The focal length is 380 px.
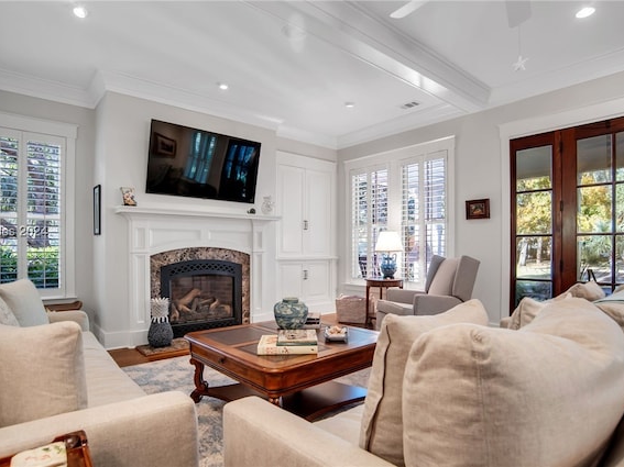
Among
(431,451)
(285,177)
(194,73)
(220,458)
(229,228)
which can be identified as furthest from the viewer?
(285,177)

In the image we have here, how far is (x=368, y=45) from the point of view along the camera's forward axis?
295 cm

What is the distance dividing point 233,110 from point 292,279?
8.27ft

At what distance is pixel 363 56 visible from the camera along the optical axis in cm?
312

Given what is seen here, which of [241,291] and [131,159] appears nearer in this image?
[131,159]

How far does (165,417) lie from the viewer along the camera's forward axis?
1.13 meters

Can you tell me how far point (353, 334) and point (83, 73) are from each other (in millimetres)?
3698

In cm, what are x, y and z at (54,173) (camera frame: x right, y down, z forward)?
(-278, -65, 410)

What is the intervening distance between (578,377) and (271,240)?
4.64m

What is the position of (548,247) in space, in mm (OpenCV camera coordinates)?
(2484, 150, 3940)

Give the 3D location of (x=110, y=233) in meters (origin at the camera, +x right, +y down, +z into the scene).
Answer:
(-2.08, 0.00, 3.91)

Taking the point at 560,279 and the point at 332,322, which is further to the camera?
the point at 332,322

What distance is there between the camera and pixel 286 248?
565 centimetres

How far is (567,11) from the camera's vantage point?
2.83m

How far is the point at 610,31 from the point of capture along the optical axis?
310 centimetres

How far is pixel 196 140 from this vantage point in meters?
4.40

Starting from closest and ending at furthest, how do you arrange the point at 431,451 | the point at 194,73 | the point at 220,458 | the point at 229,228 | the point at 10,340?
the point at 431,451
the point at 10,340
the point at 220,458
the point at 194,73
the point at 229,228

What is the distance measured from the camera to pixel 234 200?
15.8 ft

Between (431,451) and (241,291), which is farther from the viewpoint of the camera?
(241,291)

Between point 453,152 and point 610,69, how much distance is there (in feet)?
5.42

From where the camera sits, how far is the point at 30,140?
13.0 feet

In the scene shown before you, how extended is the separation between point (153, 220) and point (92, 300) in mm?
1145

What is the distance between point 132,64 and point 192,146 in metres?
1.02
